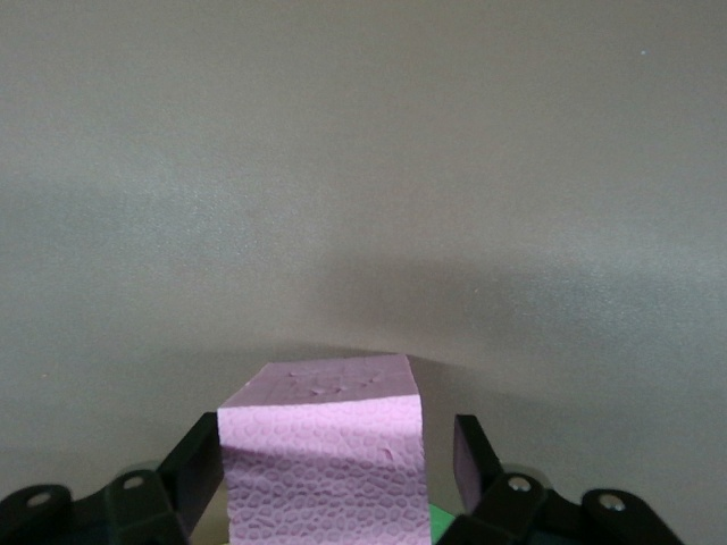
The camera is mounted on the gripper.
[request] Depth check: is the pink foam cube at (324, 454) in front of the spot at (588, 168) from the camera's point of view? Return JSON.
[reply] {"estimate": true}
[request] From this vantage point, how far off is the spot at (391, 182)? Measure in inches. Return JSON.
[reply] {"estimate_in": 7.3}
[request] What's the camera's distance to the spot at (527, 172)? Measure in inches. Return JSON.
[reply] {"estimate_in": 7.3}
[request] What distance is the spot at (596, 184) from the camera at? Measure in inches. Return JSON.
[reply] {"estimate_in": 7.3}
[request] Need depth of the spot at (295, 191) from the camera. Measure in inches. Return JSON.
[reply] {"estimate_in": 7.4}
[request] Give the depth of the spot at (292, 323) relative to the camera. Measure in inches. Return JSON.
[reply] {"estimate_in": 7.5}
[request] How far into the scene is the spot at (89, 452), counting from the camera? Measure in inches. Return JSON.
[reply] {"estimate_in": 7.6}
